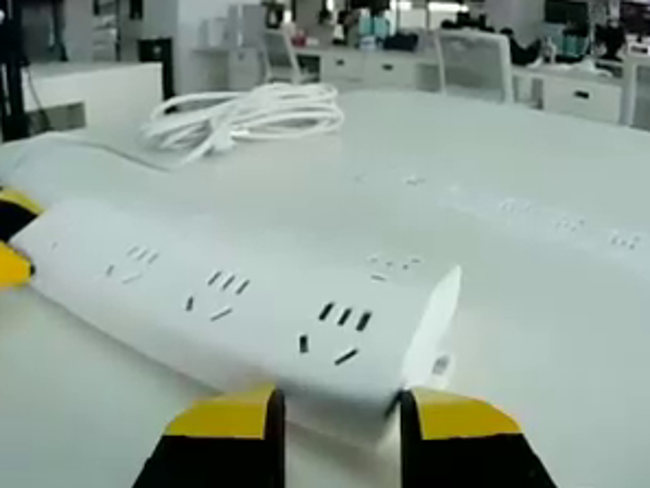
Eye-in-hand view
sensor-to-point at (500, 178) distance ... 39.1 centimeters
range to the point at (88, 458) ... 12.0 centimeters
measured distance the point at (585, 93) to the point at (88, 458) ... 232.8 centimeters
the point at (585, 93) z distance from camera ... 187.7 centimeters
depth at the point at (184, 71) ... 430.9 centimeters
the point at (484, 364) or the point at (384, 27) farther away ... the point at (384, 27)
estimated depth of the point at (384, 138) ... 52.2 centimeters
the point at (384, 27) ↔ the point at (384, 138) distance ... 405.4 centimeters
